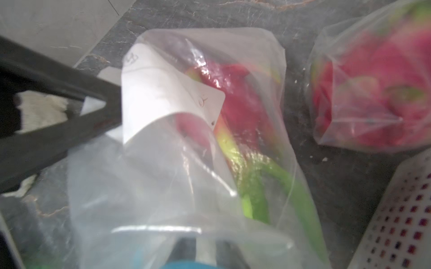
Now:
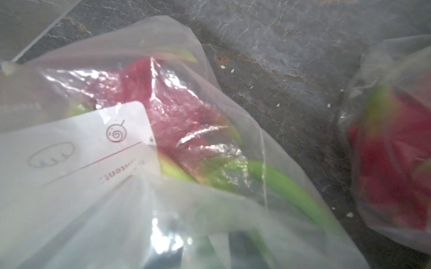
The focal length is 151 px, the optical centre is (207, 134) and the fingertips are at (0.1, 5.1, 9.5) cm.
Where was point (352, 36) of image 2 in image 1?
[305, 30]
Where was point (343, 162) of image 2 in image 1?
[311, 119]
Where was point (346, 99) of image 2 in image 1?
[306, 73]
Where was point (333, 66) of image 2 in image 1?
[295, 53]
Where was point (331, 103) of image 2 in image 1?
[297, 79]
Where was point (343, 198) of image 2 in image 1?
[317, 147]
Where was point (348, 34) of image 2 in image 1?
[302, 28]
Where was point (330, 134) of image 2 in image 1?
[300, 102]
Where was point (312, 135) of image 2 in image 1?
[286, 105]
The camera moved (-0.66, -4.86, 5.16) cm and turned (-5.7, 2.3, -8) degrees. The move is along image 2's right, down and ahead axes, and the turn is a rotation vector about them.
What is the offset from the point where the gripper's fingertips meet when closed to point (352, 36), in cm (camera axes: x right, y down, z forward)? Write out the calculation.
Match in image 1: (305, 30)
Lens distortion: small
Without the rotation = (305, 30) rotated by (5.7, -2.3, 8) degrees = (318, 25)
Disparity in x = 318 - 352 = -34 px
Pixels from centre = 318 - 207 = 111 px
Depth = (focal length * move right - pixels from centre * move ahead) / disparity = (151 * (-0.66) - 111 * 5.16) / (-34) = (-99.66 - 572.76) / (-34) = -672.42 / (-34) = 19.8 cm
Right of the camera: about 19.0 cm
Down from the camera: about -12.1 cm
Offset = (right, down, depth) - fingertips = (19.0, -12.1, 19.8) - (0.1, 5.1, 9.5) = (18.9, -17.2, 10.3) cm
If I closed now, would that point be between the fingertips? no
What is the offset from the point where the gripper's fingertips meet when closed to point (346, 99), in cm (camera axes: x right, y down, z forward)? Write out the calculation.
Match in image 1: (306, 73)
Lens distortion: small
Without the rotation = (306, 73) rotated by (5.7, -2.3, 8) degrees = (310, 71)
Disparity in x = 310 - 346 = -36 px
Pixels from centre = 310 - 207 = 103 px
Depth = (focal length * move right - pixels from centre * move ahead) / disparity = (151 * (-0.66) - 103 * 5.16) / (-36) = (-99.66 - 531.48) / (-36) = -631.14 / (-36) = 17.5 cm
Right of the camera: about 16.2 cm
Down from the camera: about -3.9 cm
Offset = (right, down, depth) - fingertips = (16.2, -3.9, 17.5) - (0.1, 5.1, 9.5) = (16.1, -9.0, 8.0) cm
If I closed now, would that point be between the fingertips? no
